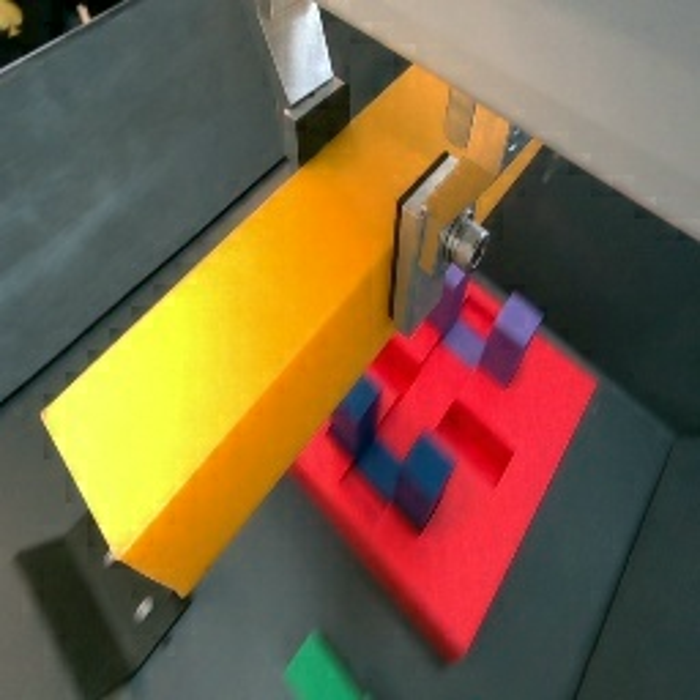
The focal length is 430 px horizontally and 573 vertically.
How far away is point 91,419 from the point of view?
0.10m

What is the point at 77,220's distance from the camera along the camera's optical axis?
47.7 centimetres

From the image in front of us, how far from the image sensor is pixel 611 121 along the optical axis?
0.192 ft

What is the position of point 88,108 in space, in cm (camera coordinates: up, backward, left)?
(20.5, -47.7, 28.6)

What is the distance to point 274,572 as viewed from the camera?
383 millimetres

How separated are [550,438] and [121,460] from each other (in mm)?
368

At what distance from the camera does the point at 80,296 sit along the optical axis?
48.2 cm

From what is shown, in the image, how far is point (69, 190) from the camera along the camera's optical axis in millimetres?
471

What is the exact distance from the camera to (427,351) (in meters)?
0.41

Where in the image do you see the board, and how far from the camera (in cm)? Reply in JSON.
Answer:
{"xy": [507, 479], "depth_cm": 36.1}

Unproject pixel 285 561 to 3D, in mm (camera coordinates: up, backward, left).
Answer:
(-145, -387, 51)

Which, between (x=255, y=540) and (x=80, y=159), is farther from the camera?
(x=80, y=159)

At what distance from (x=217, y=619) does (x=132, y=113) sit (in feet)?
1.42

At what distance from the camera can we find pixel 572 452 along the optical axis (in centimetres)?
42.8

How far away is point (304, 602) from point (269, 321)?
313 mm

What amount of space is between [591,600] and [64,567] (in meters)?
0.46

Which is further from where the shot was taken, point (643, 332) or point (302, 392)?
point (643, 332)

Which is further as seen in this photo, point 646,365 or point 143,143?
point 143,143
